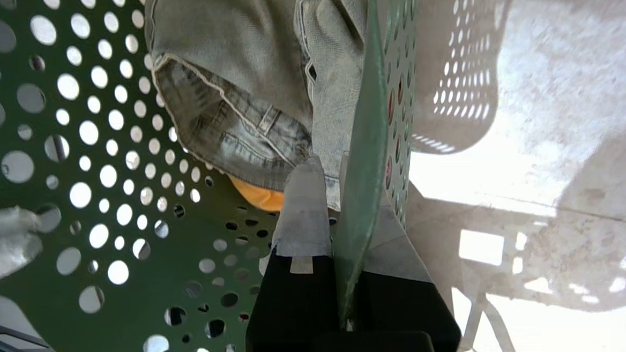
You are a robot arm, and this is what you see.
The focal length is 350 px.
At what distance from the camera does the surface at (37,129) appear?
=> 0.177 metres.
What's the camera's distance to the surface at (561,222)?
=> 0.539 metres.
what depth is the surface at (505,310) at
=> 0.630 metres.
